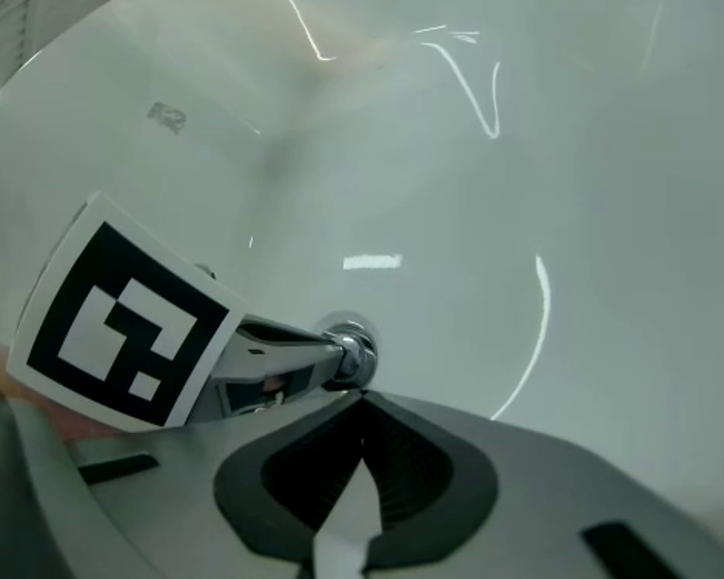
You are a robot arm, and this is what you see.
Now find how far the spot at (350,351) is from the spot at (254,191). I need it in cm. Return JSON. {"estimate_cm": 31.0}
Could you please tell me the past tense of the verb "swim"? Swam
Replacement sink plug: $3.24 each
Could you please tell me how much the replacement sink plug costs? $3.24
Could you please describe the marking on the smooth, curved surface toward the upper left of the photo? There is a small, faint grey printed mark on it.
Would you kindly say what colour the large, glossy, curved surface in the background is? White or pale grey
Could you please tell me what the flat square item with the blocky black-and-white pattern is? A fiducial marker tag
